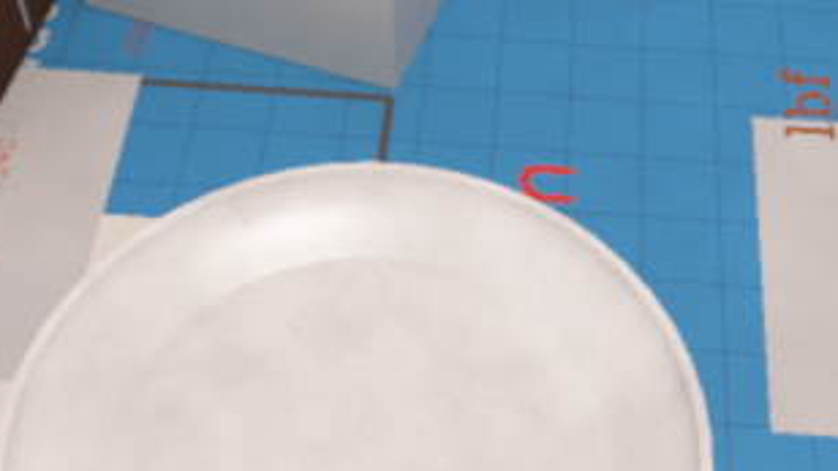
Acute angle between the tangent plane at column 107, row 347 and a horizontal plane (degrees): 26
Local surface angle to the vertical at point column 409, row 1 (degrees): 0
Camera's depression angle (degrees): 53
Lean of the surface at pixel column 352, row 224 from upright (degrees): 65
